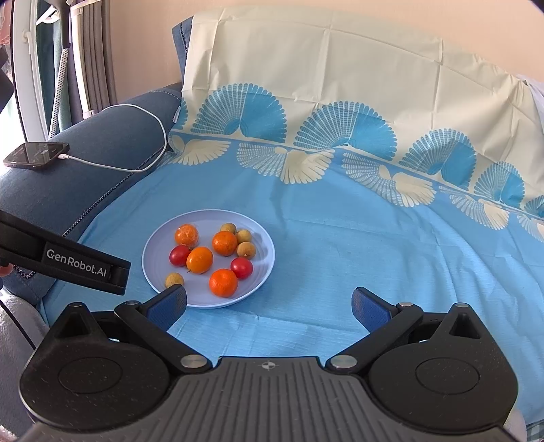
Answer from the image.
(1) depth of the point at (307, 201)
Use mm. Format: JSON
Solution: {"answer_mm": 497}
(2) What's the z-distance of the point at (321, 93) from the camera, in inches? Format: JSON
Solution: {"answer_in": 22.5}
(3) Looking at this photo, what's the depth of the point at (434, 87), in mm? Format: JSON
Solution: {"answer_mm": 493}
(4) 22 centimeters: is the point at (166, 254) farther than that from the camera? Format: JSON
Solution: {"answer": true}
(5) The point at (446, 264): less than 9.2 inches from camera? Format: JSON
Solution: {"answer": false}
